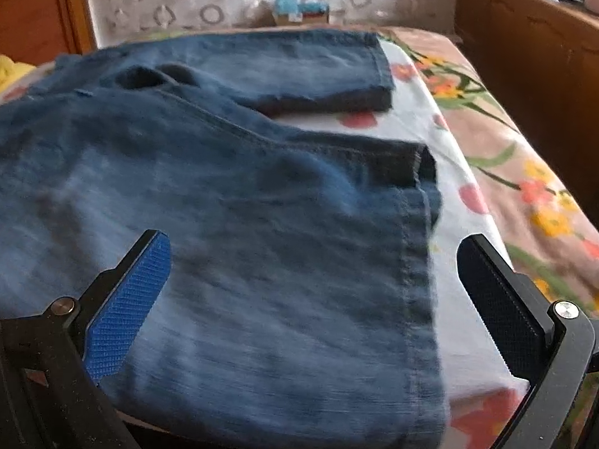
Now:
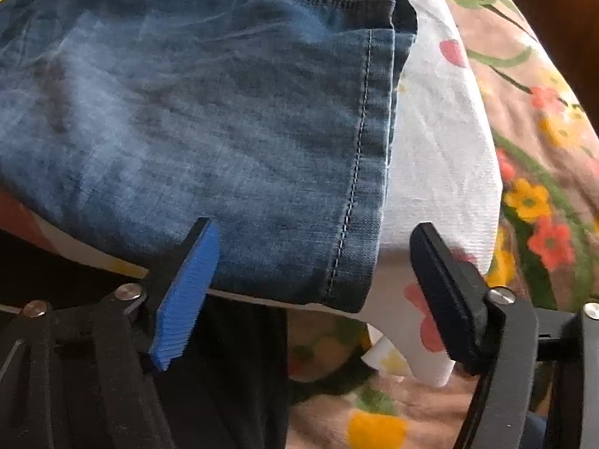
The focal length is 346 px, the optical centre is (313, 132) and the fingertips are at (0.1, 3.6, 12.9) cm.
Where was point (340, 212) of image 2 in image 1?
[410, 382]
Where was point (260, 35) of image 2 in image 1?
[295, 204]
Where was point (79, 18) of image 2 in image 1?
[83, 152]
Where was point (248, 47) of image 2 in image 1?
[286, 217]
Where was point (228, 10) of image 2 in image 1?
[250, 164]
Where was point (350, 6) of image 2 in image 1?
[374, 160]
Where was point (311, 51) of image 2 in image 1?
[352, 223]
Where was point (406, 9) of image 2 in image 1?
[426, 160]
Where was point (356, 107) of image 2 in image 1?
[399, 277]
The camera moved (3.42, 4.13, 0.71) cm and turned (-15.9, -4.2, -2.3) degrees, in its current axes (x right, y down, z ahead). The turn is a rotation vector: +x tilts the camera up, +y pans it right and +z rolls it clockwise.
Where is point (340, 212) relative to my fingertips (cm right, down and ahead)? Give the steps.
Match in image 1: (410, 382)
Lens distortion: too large to triangulate
Depth ≈ 12.5 cm
Right of the camera = (x - centre x) * depth / focal length = (340 - 313) * 12.5 / 346 = 1.0 cm
Down from the camera = (y - centre y) * depth / focal length = (212 - 132) * 12.5 / 346 = 2.9 cm
Offset = (right, down, depth) - fingertips = (1.0, 2.9, 12.5) - (0.1, 3.6, 12.9) = (0.9, -0.7, -0.4) cm
Between the fingers? yes
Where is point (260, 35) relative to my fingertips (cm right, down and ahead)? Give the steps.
Match in image 1: (295, 204)
Lens distortion: small
Corrected for the turn = (295, 204) rotated by (15.9, 4.2, 2.3) degrees = (320, 107)
Disparity in y = 107 - 35 = 72 px
Pixels from centre = 107 - 132 = -25 px
Depth = (focal length * move down - pixels from centre * move ahead) / disparity = (346 * 4.13 - (-25) * 0.71) / 72 = (1428.98 - (-17.75)) / 72 = 1446.73 / 72 = 20.1 cm
Right of the camera ≈ -3.2 cm
Down from the camera ≈ -5.9 cm
Offset = (right, down, depth) - fingertips = (-3.2, -5.9, 20.1) - (0.1, 3.6, 12.9) = (-3.3, -9.5, 7.2) cm
Between the fingers? no
